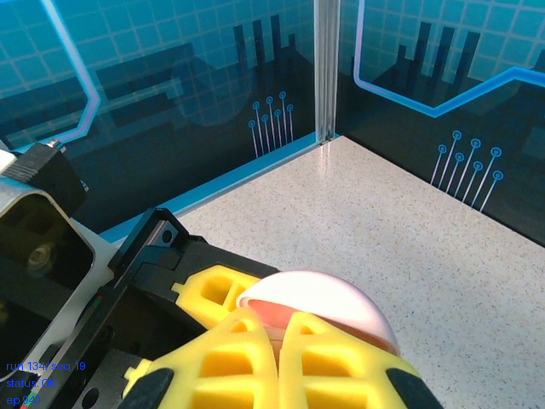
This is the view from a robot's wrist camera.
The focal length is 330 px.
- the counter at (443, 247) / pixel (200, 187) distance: 52.3 centimeters
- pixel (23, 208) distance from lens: 8.0 centimeters
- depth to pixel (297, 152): 84.7 centimeters
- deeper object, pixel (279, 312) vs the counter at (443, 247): the counter at (443, 247)
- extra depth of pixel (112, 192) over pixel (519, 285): 15.2 centimeters
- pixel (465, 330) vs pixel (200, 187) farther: pixel (200, 187)
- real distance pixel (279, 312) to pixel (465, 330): 49.2 centimeters
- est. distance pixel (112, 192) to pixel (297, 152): 43.8 centimeters
